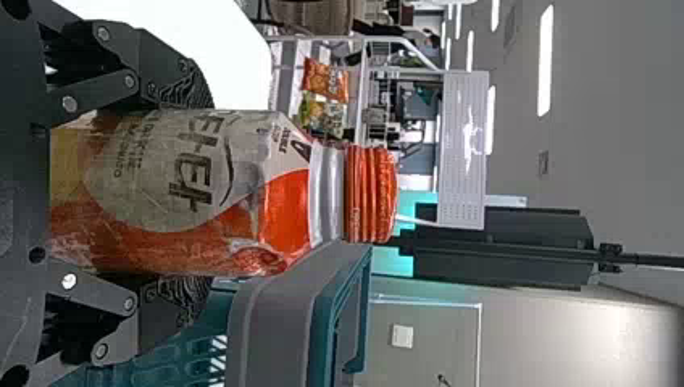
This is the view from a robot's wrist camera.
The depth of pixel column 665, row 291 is 2.09 metres.
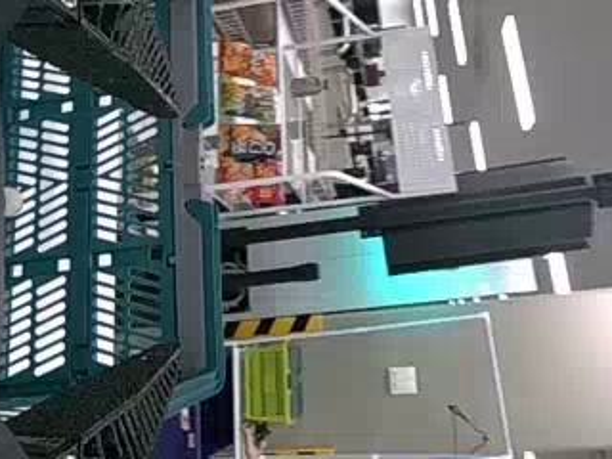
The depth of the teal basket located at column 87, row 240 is 0.44 metres.
